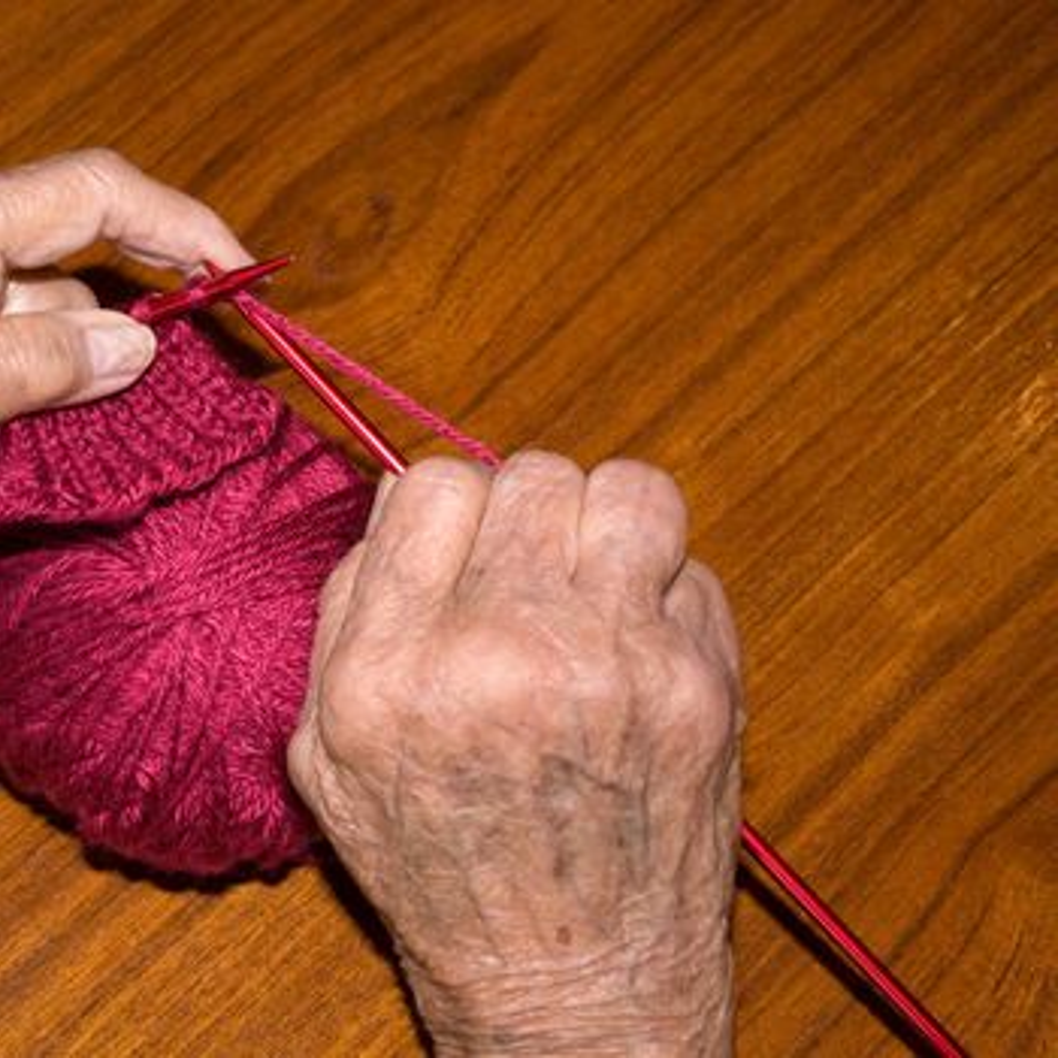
Where along the depth axis is the knitting needle @ (207, 291), counting from the camera?
=> 0.571 meters
For my lab report, what is the width of the knitting needle @ (207, 291)?
=> 0.005 meters
